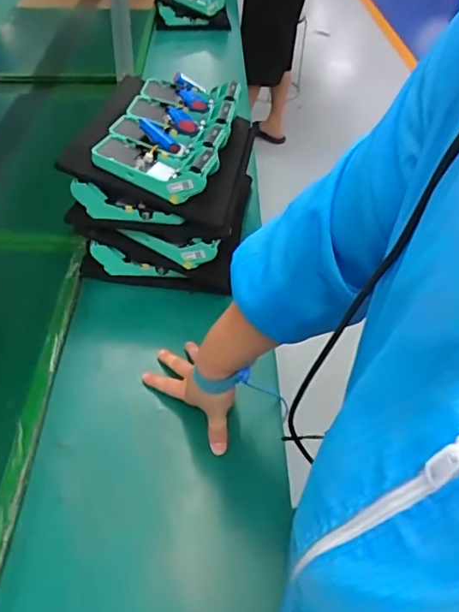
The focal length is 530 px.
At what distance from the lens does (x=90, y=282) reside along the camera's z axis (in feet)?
2.835

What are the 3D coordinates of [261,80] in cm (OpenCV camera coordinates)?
(13.8, -98.6, 227.0)

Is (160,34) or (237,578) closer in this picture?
(237,578)

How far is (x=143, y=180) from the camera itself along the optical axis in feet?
2.440

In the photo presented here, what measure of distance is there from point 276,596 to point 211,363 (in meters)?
0.260

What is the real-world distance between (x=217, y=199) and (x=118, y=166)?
150 millimetres

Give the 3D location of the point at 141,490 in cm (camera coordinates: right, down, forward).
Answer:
(-10.6, 22.0, 64.6)

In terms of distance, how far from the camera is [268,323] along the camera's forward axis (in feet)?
1.616

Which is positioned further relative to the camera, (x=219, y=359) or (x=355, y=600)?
(x=219, y=359)

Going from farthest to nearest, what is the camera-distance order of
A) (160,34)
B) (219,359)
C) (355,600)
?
1. (160,34)
2. (219,359)
3. (355,600)

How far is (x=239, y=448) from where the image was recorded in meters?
0.691

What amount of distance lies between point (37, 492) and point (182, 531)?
17.4 centimetres

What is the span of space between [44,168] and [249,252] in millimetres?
924

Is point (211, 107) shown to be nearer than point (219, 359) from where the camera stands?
No

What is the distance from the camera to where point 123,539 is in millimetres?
617

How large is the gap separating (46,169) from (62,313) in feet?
1.995

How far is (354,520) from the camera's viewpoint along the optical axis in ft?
0.966

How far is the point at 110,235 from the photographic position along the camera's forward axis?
792 millimetres

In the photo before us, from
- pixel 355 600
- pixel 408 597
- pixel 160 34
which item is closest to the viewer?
pixel 408 597

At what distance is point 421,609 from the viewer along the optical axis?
9.72 inches

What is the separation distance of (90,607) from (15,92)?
1237mm

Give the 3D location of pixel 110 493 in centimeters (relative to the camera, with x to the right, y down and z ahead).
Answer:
(-14.1, 22.0, 63.7)

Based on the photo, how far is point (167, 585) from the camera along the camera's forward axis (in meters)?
0.599
